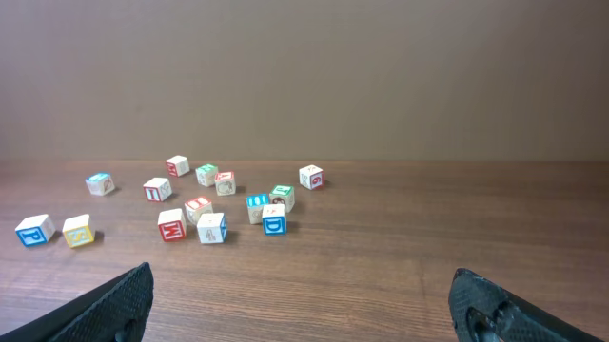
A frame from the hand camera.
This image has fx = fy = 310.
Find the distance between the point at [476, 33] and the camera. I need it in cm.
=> 49.9 cm or so.
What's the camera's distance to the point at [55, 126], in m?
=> 0.702 m, roughly.
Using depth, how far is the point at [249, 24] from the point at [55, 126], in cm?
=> Straight line: 52.4 cm.
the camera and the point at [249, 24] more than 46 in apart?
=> nope
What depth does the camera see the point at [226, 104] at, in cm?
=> The camera is 61.8 cm from the point at [226, 104].
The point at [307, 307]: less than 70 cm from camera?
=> yep
